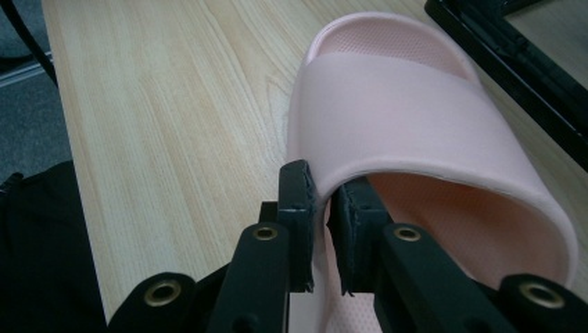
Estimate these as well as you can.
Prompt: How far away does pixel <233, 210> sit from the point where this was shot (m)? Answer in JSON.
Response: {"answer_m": 0.161}

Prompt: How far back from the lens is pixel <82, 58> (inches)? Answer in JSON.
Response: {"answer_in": 8.4}

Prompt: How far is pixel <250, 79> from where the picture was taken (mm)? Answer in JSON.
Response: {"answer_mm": 200}

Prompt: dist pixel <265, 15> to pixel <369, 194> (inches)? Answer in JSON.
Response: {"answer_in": 7.6}

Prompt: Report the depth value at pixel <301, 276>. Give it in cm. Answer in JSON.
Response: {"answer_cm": 7.7}

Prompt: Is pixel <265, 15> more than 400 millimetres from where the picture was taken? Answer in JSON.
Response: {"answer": false}

